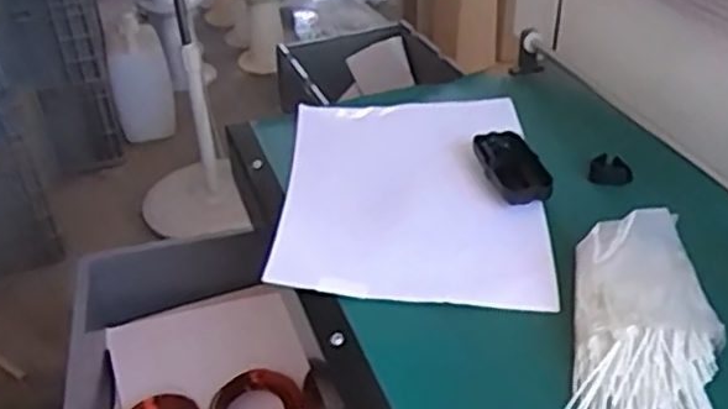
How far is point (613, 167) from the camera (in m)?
0.771
